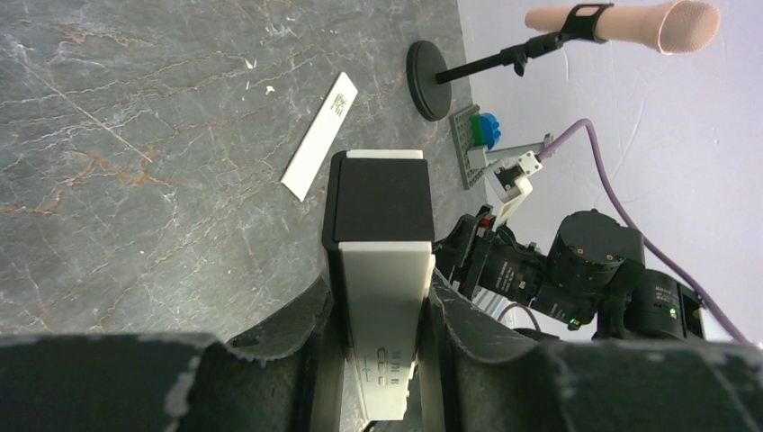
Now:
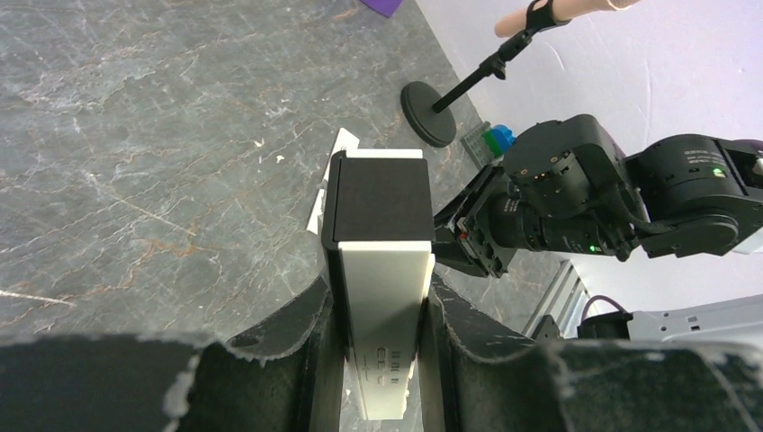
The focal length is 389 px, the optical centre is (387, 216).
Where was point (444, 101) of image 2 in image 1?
[449, 74]
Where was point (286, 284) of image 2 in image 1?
[245, 241]
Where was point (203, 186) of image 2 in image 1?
[173, 102]
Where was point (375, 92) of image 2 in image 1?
[385, 40]
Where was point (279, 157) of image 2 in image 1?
[269, 88]
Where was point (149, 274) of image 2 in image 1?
[83, 200]
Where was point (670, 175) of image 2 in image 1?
moved
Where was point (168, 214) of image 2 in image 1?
[122, 127]
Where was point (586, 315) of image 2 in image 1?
[503, 314]
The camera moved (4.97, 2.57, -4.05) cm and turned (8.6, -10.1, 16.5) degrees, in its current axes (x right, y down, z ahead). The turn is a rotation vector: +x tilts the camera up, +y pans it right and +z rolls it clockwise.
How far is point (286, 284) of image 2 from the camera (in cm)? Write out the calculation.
Same point in image 1: (245, 241)
Lens distortion: small
Without the rotation = (245, 241) rotated by (-8.6, 10.1, -16.5) degrees = (336, 327)
Disparity in x = 336 - 286 = 50 px
Pixels from centre = 336 - 387 = -51 px
Depth = (focal length * move right - pixels from centre * move ahead) / disparity = (389 * 4.97 - (-51) * (-4.05)) / 50 = (1933.33 - 206.55) / 50 = 1726.78 / 50 = 34.5 cm
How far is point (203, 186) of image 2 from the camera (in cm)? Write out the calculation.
Same point in image 1: (173, 102)
Lens distortion: small
Without the rotation = (173, 102) rotated by (-8.6, 10.1, -16.5) degrees = (245, 218)
Disparity in x = 245 - 203 = 42 px
Pixels from centre = 245 - 387 = -142 px
Depth = (focal length * move right - pixels from centre * move ahead) / disparity = (389 * 4.97 - (-142) * (-4.05)) / 42 = (1933.33 - 575.1) / 42 = 1358.23 / 42 = 32.3 cm
